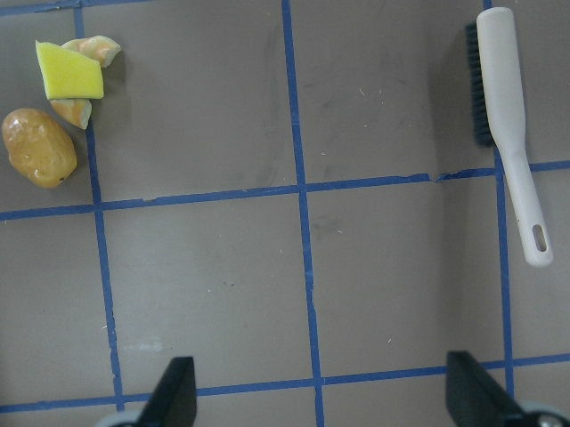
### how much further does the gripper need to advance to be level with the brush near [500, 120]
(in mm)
294 mm

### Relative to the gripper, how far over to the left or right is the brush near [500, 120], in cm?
right by 21.1 cm

